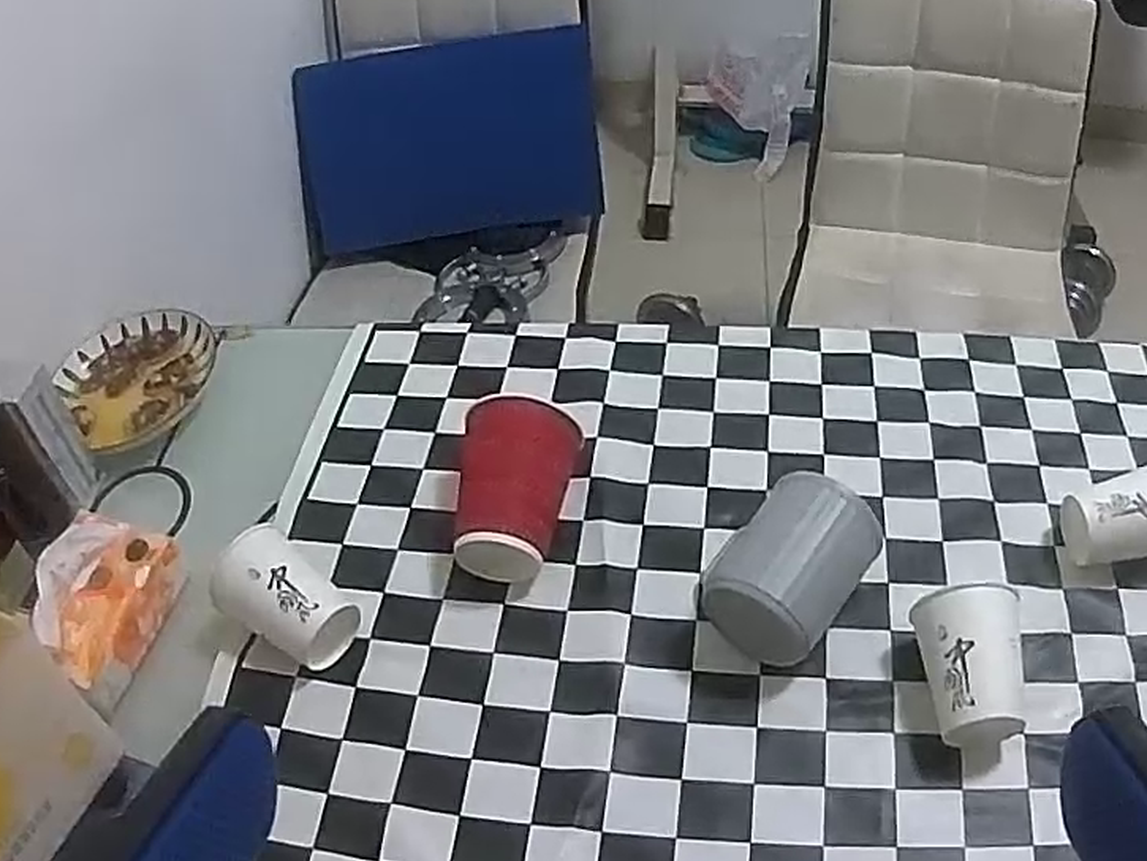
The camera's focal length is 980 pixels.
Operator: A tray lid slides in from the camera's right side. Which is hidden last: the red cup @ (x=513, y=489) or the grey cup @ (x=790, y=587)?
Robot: The red cup.
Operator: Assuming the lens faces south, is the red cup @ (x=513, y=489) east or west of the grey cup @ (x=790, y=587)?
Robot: East.
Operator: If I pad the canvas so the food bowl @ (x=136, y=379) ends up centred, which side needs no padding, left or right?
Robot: Right.
